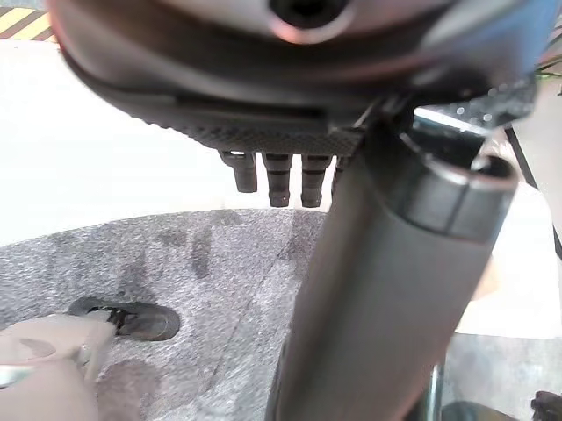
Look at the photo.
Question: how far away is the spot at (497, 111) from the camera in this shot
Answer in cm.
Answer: ~5.2 cm

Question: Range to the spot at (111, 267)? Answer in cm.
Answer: ~51.3 cm

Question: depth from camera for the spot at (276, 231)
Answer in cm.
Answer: ~67.2 cm

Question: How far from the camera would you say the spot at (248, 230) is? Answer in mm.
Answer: ~641 mm

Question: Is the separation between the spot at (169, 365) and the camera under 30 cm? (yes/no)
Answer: no

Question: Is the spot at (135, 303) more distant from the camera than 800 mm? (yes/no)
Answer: no

